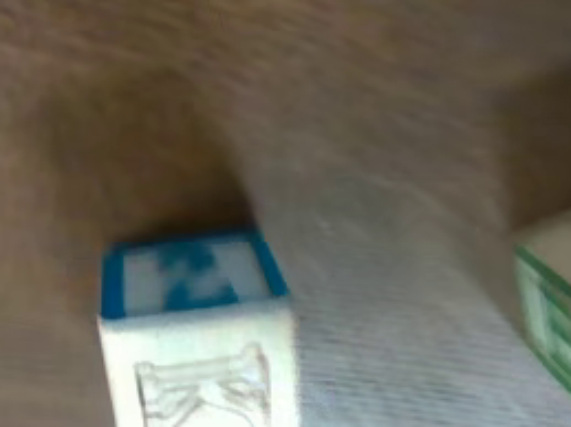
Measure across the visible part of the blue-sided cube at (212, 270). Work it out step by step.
Physical size ≈ 2.9 cm
Edge pixels: (102, 284), (273, 263)
Size in the image = √((273 − 102)² + (284 − 263)²) = 172 px
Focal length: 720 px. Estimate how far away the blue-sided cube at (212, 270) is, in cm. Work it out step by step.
Distance = focal length × physical size / size in the image = 720 × 2.9 / 172 = 12.1 cm
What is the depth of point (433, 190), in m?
0.136
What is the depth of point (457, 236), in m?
0.141
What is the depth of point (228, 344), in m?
0.111
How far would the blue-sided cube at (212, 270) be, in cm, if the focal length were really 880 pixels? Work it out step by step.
Distance = focal length × physical size / size in the image = 880 × 2.9 / 172 = 14.8 cm
